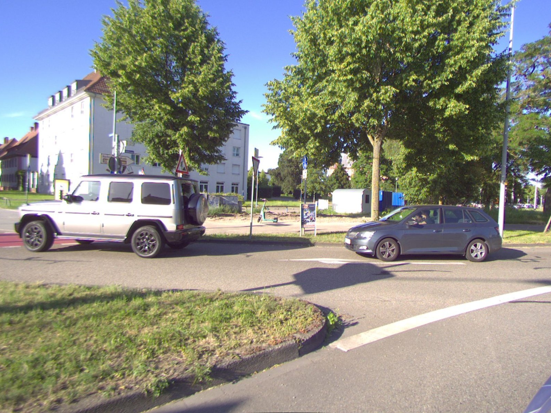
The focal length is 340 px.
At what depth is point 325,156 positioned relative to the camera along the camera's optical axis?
15.2 m

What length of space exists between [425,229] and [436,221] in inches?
25.3

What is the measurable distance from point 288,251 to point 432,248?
150 inches

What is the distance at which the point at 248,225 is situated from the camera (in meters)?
16.1

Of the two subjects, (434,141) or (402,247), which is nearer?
(402,247)

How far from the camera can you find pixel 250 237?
11359 mm

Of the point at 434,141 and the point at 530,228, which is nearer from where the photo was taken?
the point at 434,141

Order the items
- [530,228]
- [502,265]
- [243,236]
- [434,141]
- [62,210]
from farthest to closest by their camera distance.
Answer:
1. [530,228]
2. [434,141]
3. [243,236]
4. [62,210]
5. [502,265]

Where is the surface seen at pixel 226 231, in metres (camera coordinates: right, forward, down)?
(-1.96, 13.96, 0.96)

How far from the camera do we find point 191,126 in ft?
64.4

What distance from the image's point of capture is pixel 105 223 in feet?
27.6

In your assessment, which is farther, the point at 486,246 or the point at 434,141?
the point at 434,141

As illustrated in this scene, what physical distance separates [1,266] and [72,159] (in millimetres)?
42915

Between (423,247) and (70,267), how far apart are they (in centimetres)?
793

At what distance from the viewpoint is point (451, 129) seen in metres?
13.0

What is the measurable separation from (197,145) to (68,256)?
502 inches

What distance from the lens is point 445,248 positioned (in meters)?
8.64

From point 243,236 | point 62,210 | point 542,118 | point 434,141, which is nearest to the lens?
point 62,210

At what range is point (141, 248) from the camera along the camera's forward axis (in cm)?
824

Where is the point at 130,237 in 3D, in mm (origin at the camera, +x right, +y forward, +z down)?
(-3446, 8340, 704)

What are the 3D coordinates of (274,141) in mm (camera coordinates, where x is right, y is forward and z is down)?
(-1, 12858, -2367)

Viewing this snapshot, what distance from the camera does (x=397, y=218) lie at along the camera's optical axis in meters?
8.99

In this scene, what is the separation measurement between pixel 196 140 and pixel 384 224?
1304 centimetres
